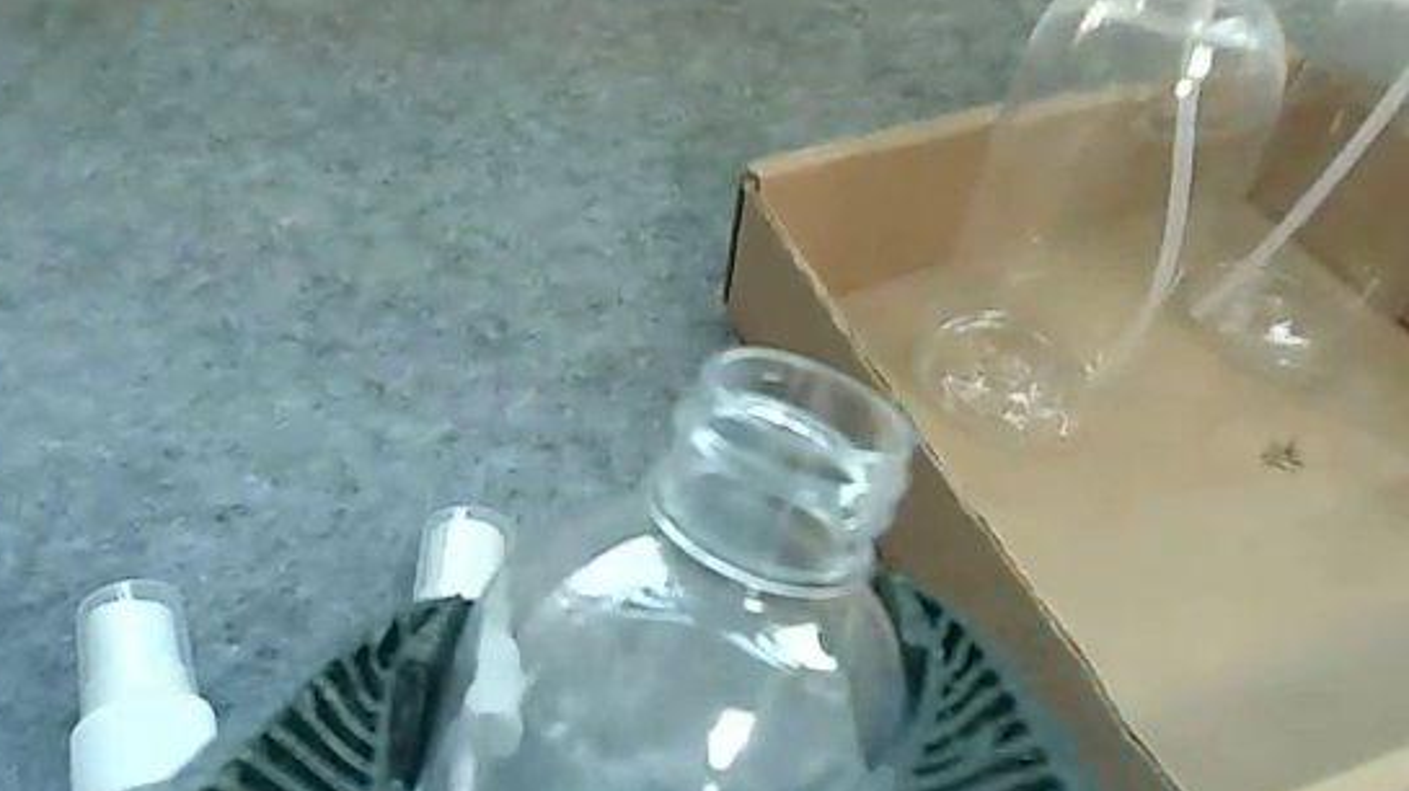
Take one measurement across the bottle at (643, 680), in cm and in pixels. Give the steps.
Physical size ≈ 4.2 cm
Edges: (449, 677), (902, 685)
Apparent size = √((902 - 449)² + (685 - 677)²) = 453 px
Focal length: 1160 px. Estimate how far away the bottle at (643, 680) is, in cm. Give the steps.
Distance from the camera = focal length · physical size / apparent size = 1160 · 4.2 / 453 = 10.8 cm
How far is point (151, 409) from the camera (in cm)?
24.6
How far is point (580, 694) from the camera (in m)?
0.10
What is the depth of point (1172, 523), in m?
0.23
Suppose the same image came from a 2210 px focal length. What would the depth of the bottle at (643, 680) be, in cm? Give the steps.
Distance from the camera = focal length · physical size / apparent size = 2210 · 4.2 / 453 = 20.5 cm
